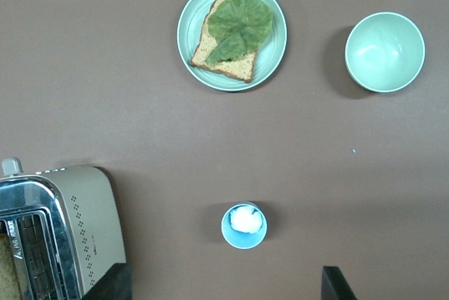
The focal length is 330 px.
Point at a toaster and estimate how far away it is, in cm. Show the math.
Location: (58, 215)
Edge pixels: (33, 174), (69, 299)
Span in the image = √((69 − 33)² + (299 − 174)²) = 130 px
Real span ≈ 18.9 cm
Depth = focal length × real span ÷ span in the image = 330 × 18.9 ÷ 130 = 48.0 cm
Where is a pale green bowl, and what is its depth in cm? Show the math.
Location: (385, 46)
Edge pixels: (345, 51), (424, 51)
Span in the image = 424 − 345 = 79 px
Real span ≈ 13.3 cm
Depth = focal length × real span ÷ span in the image = 330 × 13.3 ÷ 79 = 55.6 cm
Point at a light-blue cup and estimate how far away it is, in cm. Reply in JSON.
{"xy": [242, 240], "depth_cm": 57.5}
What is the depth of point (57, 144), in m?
0.635
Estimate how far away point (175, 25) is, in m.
0.612
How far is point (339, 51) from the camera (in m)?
0.603
